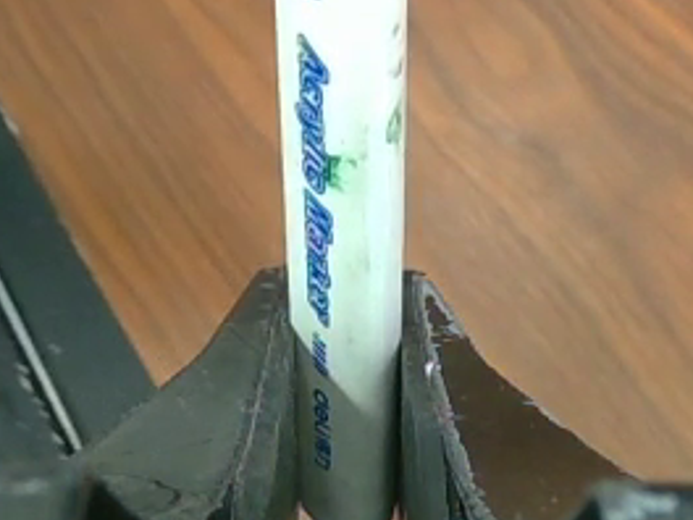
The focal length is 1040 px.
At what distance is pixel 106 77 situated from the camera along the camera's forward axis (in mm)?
415

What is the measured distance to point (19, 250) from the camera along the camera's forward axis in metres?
0.398

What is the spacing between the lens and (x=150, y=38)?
417mm

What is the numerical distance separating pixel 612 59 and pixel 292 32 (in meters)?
0.304

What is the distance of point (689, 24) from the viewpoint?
1.233 ft

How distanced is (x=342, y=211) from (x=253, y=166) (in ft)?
0.948

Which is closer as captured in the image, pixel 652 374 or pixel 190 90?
pixel 652 374

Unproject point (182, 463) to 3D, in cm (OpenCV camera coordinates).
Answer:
(-1.3, 1.6, 8.3)

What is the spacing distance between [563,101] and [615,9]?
44mm

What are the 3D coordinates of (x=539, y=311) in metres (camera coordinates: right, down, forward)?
(0.065, 0.017, 0.352)

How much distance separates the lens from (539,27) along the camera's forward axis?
1.269 ft

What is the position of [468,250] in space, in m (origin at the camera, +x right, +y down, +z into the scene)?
(0.043, -0.004, 0.364)

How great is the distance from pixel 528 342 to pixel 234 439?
10.70 inches

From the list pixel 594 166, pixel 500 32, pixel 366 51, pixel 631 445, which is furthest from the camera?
pixel 500 32

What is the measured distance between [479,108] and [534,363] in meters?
0.097

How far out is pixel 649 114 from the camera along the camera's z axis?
367 millimetres

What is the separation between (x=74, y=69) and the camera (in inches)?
16.49

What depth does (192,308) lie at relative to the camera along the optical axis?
0.376 m

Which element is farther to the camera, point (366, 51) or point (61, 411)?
point (61, 411)

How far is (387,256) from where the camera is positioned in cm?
10.9

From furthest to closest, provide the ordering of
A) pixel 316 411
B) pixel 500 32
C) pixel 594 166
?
pixel 500 32 → pixel 594 166 → pixel 316 411

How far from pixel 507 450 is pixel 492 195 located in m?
0.289

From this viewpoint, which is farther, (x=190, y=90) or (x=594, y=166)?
(x=190, y=90)
